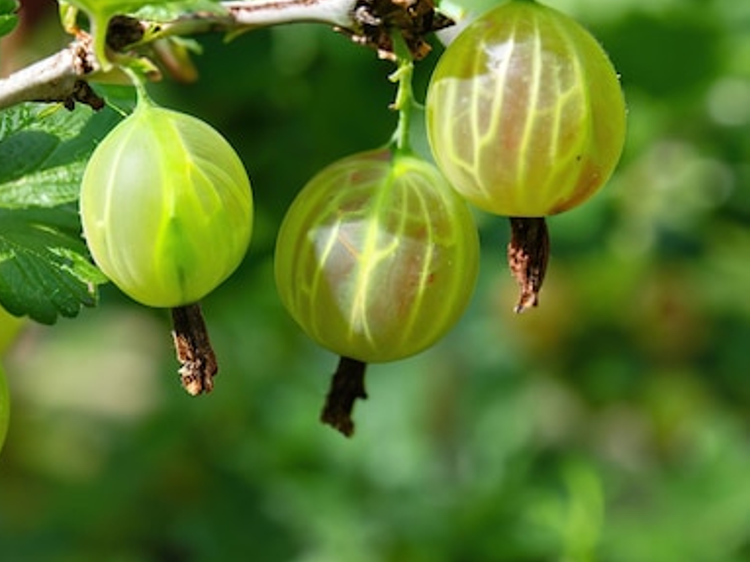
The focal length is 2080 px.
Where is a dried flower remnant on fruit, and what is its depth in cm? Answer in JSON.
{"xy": [529, 257], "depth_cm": 19.5}
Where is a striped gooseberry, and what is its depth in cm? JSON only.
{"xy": [525, 112], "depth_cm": 18.9}
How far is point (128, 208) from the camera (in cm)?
18.7
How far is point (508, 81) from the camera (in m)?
0.190
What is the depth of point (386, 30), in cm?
19.5
